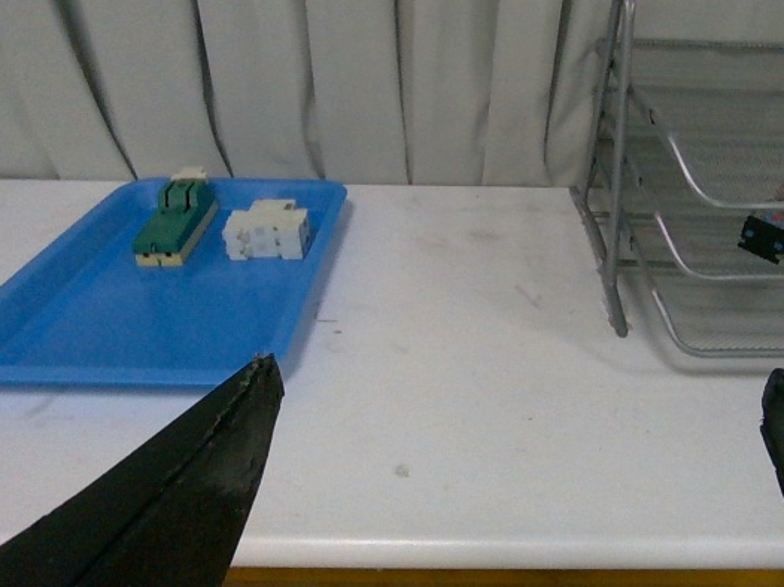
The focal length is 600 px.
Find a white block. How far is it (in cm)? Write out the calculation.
Pixel: (267, 231)
Edges: (222, 229), (309, 229)
Size in the image = 309 - 222 = 87 px
Actual size: about 8.5 cm
Depth = focal length * actual size / size in the image = 600 * 8.5 / 87 = 58.6 cm
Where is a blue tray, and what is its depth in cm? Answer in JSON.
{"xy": [148, 297], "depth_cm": 54.7}
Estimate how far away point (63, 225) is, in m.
0.65
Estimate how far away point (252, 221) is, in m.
0.60
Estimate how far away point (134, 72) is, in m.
0.66
